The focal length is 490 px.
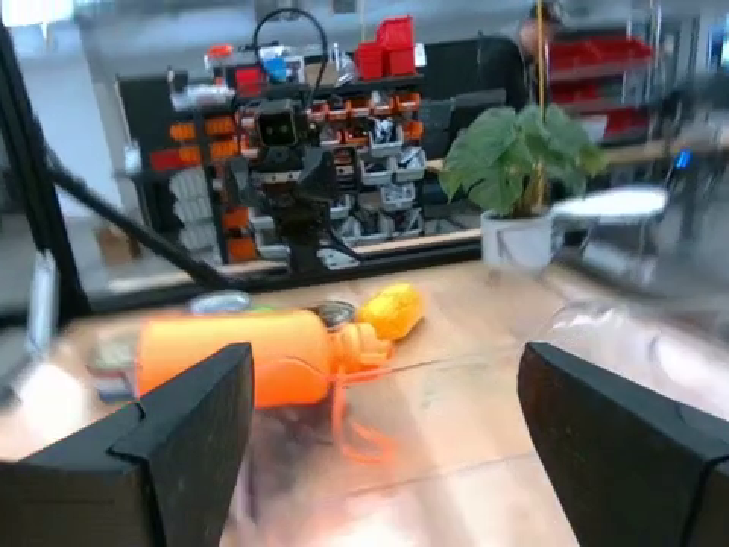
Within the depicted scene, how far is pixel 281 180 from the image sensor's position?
586 mm

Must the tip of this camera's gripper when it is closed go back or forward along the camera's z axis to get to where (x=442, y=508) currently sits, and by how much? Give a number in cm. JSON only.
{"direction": "forward", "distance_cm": 20.4}

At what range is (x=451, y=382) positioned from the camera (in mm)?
448

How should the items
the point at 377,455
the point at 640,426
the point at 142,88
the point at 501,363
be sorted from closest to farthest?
the point at 640,426 < the point at 377,455 < the point at 501,363 < the point at 142,88

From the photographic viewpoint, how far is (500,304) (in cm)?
59.9

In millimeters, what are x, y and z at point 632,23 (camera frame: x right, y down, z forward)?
(1901, -1777, 3582)

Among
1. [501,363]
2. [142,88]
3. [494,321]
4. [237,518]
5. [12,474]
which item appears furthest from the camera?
[142,88]

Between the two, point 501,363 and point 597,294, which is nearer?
point 501,363

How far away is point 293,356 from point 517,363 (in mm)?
229

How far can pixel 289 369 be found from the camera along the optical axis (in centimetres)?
35.2

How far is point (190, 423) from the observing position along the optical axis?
0.07 meters

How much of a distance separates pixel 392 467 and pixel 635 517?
0.30m

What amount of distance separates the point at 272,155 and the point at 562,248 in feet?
1.50

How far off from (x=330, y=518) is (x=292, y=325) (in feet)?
0.44

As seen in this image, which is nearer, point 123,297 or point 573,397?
point 573,397

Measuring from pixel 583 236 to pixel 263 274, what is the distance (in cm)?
49.8

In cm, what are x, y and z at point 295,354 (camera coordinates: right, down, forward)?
(-5.1, 5.9, 35.4)

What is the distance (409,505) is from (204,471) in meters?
0.27

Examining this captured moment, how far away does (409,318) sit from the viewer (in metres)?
0.55

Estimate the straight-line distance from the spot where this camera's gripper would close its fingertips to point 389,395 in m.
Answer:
0.34

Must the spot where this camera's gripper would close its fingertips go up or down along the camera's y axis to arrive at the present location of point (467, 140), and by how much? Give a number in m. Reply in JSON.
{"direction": "up", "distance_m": 0.195}

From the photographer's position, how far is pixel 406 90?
2.38m

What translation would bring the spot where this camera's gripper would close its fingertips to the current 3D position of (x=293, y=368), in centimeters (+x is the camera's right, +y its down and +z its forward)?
(-5.5, 5.0, 24.2)

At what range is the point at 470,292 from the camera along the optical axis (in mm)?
641

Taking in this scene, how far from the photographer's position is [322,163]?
1.880 ft

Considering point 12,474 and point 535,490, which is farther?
point 535,490

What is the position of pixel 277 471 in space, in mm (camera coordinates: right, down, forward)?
(-64, 144, 353)
